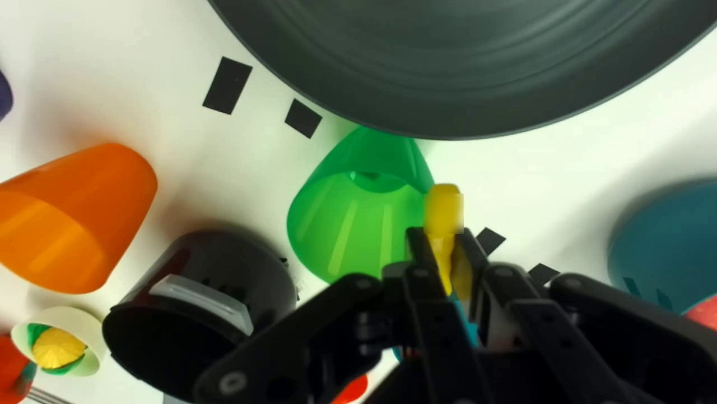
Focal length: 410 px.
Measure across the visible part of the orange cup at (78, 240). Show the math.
Real span ≈ 8.9 cm
Opposite edges: (78, 152), (78, 293)
Apparent span = 293 - 152 = 141 px
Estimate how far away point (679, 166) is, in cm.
23.9
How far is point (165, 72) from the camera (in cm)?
24.9
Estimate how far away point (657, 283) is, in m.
0.22
